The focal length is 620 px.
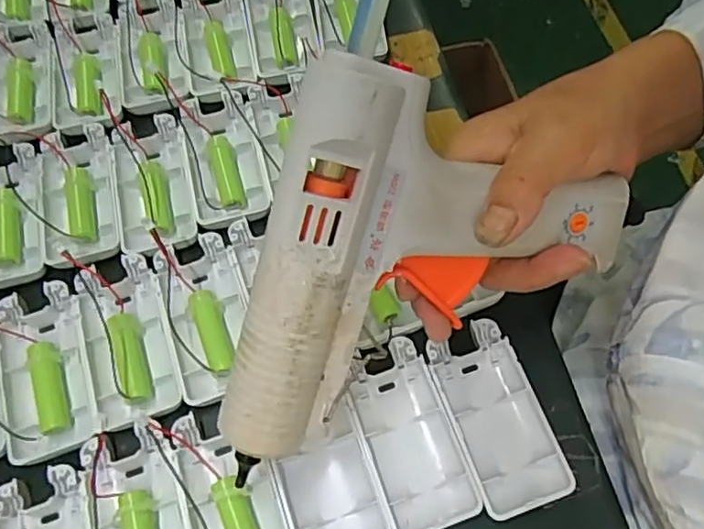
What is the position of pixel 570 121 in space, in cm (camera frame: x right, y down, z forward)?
(9.1, -6.0, 25.7)

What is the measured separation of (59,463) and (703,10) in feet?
1.315

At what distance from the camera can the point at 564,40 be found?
56.09 inches

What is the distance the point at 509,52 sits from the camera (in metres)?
1.478

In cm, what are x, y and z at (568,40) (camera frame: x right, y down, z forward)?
(50.5, -52.0, 143.3)

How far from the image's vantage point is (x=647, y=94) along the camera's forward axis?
283 mm

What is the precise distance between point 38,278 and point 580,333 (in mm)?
323

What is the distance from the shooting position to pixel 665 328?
0.263 m

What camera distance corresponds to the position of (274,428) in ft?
0.870

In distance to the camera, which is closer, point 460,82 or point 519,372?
point 519,372

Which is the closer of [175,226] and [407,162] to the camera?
[407,162]

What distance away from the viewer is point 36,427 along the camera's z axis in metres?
0.326

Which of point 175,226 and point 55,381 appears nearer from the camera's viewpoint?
point 55,381

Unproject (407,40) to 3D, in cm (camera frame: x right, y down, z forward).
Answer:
(3.9, -15.5, 43.1)

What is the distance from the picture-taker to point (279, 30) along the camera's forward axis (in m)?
0.433

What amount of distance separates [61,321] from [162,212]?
0.272 ft

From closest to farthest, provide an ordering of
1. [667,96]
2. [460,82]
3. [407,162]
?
[407,162] → [667,96] → [460,82]

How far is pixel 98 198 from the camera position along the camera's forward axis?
0.389 m

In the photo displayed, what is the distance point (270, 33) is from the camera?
0.431 m

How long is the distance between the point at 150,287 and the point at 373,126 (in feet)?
0.624

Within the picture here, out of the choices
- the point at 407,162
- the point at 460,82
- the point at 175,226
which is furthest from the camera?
the point at 460,82

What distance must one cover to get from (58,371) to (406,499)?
19.6cm

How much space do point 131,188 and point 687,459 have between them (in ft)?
1.069
